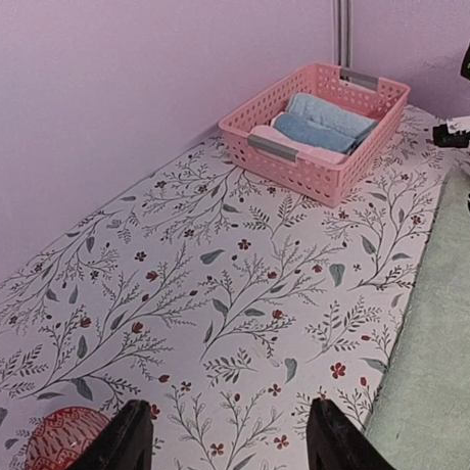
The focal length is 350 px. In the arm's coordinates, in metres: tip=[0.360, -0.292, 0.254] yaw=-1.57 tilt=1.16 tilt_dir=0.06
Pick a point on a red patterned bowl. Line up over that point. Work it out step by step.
Red patterned bowl: pixel (66, 431)
Going straight down, the gripper lands at: (264, 465)
Offset right in the picture ≈ -0.195 m
Offset up in the picture ≈ 0.020 m
Picture right, in the arm's axes = (cos(yaw), sin(yaw)) = (cos(-1.57), sin(-1.57)) = (0.001, -1.000)
Picture up, in the arm's axes = (-sin(yaw), cos(yaw)) = (1.000, 0.001)
Move = offset right × picture right + offset up × picture up = -0.195 × (0.001, -1.000) + 0.020 × (1.000, 0.001) = (0.020, 0.195) m
Target = tip + move = (0.360, -0.292) + (0.020, 0.195) = (0.380, -0.097) m
Distance to move = √(0.020² + 0.195²) = 0.196 m
Lined up before the move (within 0.02 m)? 0.196 ≥ 0.02, so no
